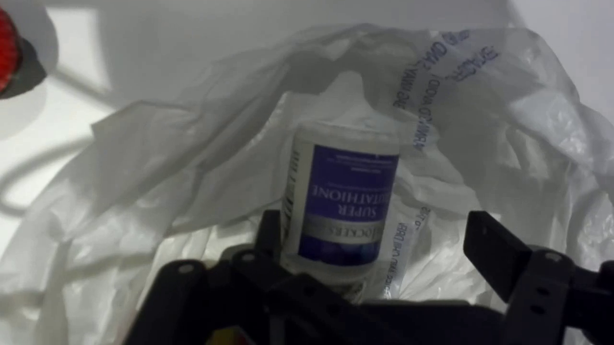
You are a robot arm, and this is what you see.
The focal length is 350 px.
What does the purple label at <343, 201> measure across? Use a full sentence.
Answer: A gripper closing on the purple label at <343, 201> needs an opening of about 1.4 inches.
